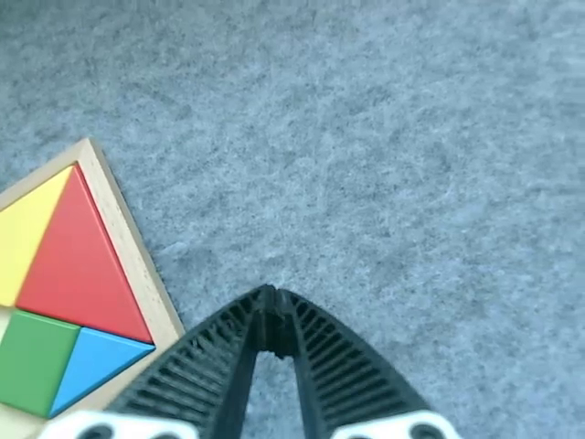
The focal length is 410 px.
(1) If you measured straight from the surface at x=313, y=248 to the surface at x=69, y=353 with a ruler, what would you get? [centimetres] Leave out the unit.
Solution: 10.4
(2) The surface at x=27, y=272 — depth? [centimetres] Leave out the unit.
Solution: 18.0
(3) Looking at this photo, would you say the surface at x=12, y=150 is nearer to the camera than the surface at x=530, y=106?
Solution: no
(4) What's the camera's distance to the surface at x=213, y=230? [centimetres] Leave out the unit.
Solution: 17.7
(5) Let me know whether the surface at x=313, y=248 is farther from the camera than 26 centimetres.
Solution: no
